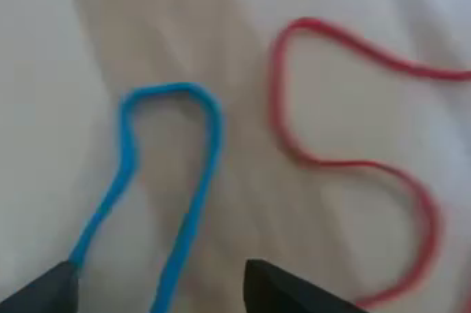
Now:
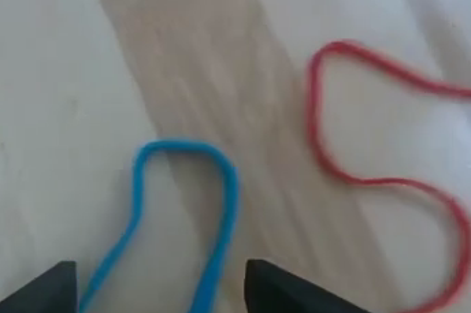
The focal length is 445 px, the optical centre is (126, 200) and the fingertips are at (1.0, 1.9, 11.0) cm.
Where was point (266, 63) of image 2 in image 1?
[232, 42]
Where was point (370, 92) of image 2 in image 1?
[339, 72]
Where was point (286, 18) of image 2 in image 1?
out of view
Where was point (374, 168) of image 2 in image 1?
[340, 151]
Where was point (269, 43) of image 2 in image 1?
[235, 20]
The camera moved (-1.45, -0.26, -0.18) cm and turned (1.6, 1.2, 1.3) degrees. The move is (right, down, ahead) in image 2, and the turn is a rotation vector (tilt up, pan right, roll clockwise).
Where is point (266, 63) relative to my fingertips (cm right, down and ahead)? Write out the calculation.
In image 1: (232, 42)
Lens distortion: small
With the camera's turn undone = (232, 42) rotated by (-1.6, -1.2, -1.3) degrees = (218, 54)
Disparity in x = 218 − 266 = -48 px
Pixels from centre = 218 − 126 = 92 px
Depth = (focal length × move right − pixels from centre × move ahead) ÷ disparity = (445 × (-1.45) − 92 × (-0.18)) ÷ (-48) = (-645.25 − (-16.56)) ÷ (-48) = -628.69 ÷ (-48) = 13.1 cm
Right of the camera = (x − centre x) × depth ÷ focal length = (266 − 126) × 13.1 ÷ 445 = 4.1 cm
Down from the camera = (y − centre y) × depth ÷ focal length = (63 − 200) × 13.1 ÷ 445 = -4.0 cm
From the fingertips = (right, down, depth) − fingertips = (4.1, -4.0, 13.1) − (1.0, 1.9, 11.0) = (3.1, -5.9, 2.1) cm
Would the fingertips close on that exact spot? no
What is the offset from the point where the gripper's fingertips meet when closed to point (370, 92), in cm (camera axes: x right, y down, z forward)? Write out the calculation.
In image 1: (339, 72)
Lens distortion: small
With the camera's turn undone = (339, 72) rotated by (-1.6, -1.2, -1.3) degrees = (323, 82)
Disparity in x = 323 − 370 = -47 px
Pixels from centre = 323 − 126 = 197 px
Depth = (focal length × move right − pixels from centre × move ahead) ÷ disparity = (445 × (-1.45) − 197 × (-0.18)) ÷ (-47) = (-645.25 − (-35.46)) ÷ (-47) = -609.79 ÷ (-47) = 13.0 cm
Right of the camera = (x − centre x) × depth ÷ focal length = (370 − 126) × 13.0 ÷ 445 = 7.1 cm
Down from the camera = (y − centre y) × depth ÷ focal length = (92 − 200) × 13.0 ÷ 445 = -3.2 cm
From the fingertips = (right, down, depth) − fingertips = (7.1, -3.2, 13.0) − (1.0, 1.9, 11.0) = (6.1, -5.1, 2.0) cm
Would the fingertips close on that exact spot? no
